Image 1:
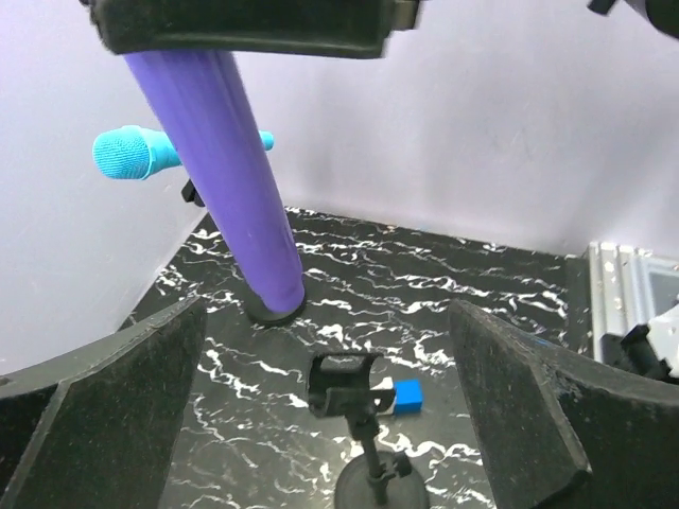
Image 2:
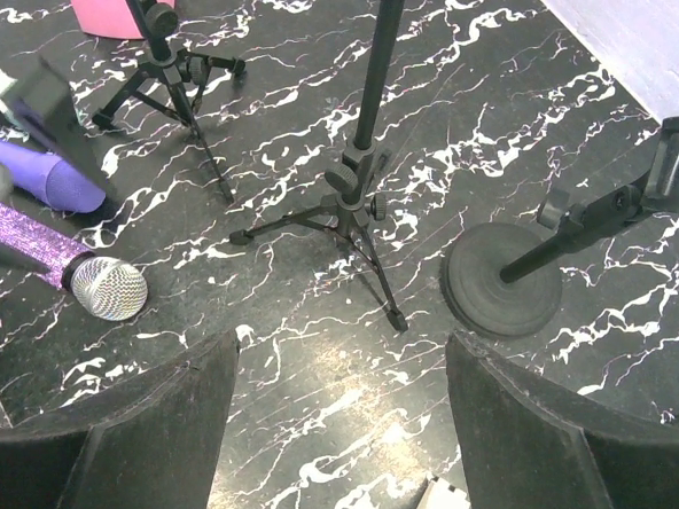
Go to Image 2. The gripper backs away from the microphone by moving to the right.
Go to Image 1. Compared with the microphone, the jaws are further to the right in the image.
